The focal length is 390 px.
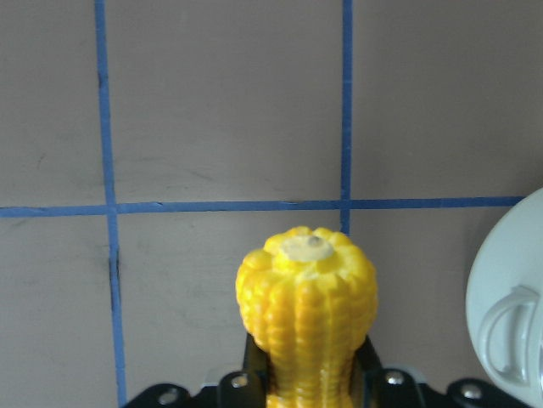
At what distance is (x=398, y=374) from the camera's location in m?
0.114

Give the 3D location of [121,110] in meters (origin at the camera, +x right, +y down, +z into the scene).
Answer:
(-0.152, -0.092, 0.388)

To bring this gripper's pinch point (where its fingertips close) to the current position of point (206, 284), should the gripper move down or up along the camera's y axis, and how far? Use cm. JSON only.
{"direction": "down", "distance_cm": 2.6}

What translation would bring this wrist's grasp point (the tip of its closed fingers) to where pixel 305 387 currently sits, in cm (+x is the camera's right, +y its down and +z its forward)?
(-0.1, 0.5, -2.5)

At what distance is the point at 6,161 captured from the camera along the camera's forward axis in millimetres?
396

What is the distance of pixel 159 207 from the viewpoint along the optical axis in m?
0.400

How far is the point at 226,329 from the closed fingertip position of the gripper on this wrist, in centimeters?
27.3

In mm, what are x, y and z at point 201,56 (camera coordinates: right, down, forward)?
(-72, -142, 381)

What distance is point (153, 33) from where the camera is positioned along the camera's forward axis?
379 mm

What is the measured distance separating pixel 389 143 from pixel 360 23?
11.8cm

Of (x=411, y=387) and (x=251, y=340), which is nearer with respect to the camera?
(x=411, y=387)

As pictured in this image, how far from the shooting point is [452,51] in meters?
0.378

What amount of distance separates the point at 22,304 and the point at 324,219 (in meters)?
0.331

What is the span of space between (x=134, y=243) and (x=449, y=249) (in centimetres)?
32.4

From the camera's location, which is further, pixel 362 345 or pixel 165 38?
pixel 165 38

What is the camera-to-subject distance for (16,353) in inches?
16.58

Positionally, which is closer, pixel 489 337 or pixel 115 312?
pixel 489 337

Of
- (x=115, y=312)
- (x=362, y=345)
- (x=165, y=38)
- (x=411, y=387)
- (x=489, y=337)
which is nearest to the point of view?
(x=411, y=387)

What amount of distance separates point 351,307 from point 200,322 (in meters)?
0.320

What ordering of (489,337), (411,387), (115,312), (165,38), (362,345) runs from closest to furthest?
(411,387) < (362,345) < (489,337) < (165,38) < (115,312)

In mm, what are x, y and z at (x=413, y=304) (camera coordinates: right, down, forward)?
(145, 106, 410)

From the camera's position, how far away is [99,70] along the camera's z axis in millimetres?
383

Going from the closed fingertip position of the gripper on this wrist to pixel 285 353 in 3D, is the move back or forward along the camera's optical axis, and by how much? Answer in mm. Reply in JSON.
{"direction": "back", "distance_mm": 31}

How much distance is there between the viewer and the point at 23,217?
1.320ft

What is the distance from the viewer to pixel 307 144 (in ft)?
1.281

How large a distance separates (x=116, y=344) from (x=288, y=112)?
0.303 meters

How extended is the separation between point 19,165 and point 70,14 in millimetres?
158
